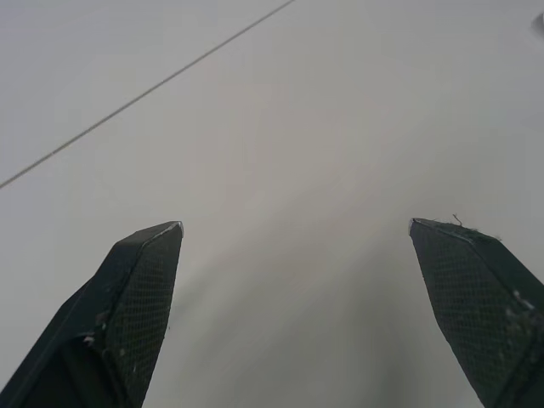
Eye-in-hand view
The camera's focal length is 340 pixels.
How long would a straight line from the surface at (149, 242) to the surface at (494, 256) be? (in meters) 0.07 meters
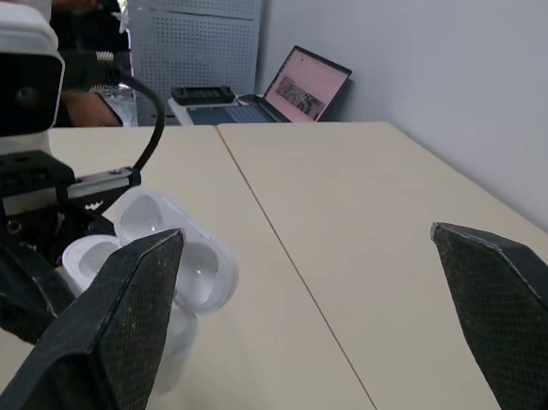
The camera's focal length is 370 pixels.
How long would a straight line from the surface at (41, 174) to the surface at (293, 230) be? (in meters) 0.32 meters
